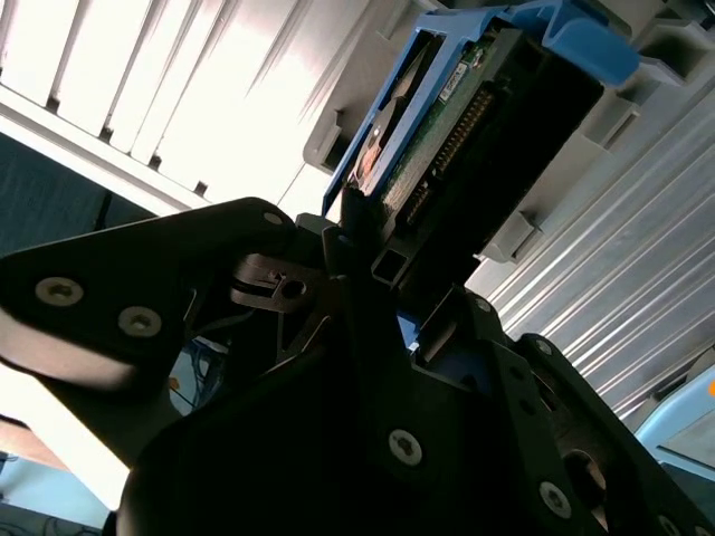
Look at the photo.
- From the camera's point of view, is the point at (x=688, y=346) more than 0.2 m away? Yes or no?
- yes
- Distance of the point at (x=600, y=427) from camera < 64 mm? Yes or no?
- no
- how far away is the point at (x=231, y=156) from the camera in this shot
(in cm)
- approx. 35.2 cm
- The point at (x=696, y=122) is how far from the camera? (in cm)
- approx. 34.3 cm
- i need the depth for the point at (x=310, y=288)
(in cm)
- approx. 11.8 cm
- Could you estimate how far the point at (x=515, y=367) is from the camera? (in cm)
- approx. 9.7 cm
